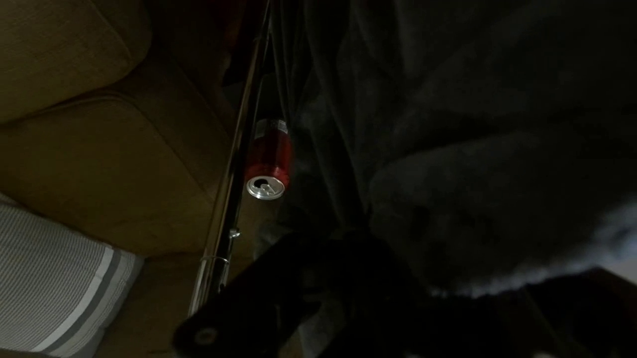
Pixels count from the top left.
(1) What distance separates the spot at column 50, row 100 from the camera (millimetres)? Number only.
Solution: 542
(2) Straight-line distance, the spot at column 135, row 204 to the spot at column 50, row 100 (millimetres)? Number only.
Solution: 267
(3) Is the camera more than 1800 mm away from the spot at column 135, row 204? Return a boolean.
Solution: false
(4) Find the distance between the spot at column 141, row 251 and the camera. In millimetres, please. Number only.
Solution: 940
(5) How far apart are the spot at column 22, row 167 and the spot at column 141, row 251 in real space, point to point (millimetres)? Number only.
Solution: 351
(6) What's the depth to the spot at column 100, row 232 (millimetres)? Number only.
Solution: 849
